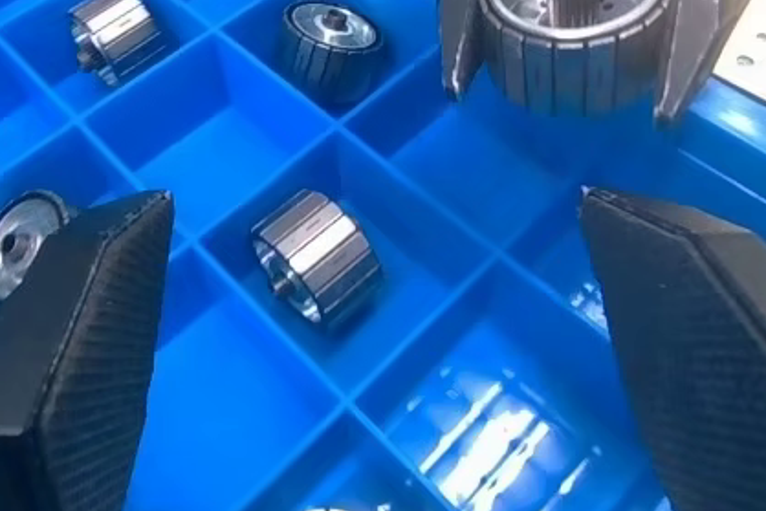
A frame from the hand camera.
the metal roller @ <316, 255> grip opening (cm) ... 2.9
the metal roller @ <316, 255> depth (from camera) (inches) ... 7.1
